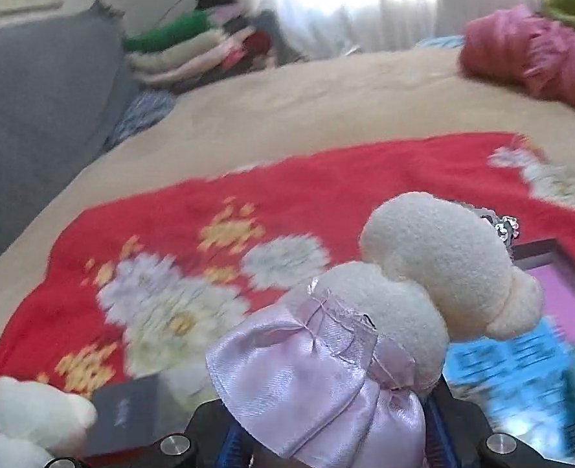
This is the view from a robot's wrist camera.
The distance between the lens and the point at (188, 249) is 562 mm.
The distance separating the point at (368, 193) and the point at (201, 76) is roughly 1514 mm.
The depth of the point at (201, 76) is 1797 mm.
The point at (188, 249) and the point at (303, 56) are 2273 mm apart.
The point at (469, 40) appears at a camera distance of 982 mm.
In camera coordinates, the point at (217, 183) has a depth of 686 mm.
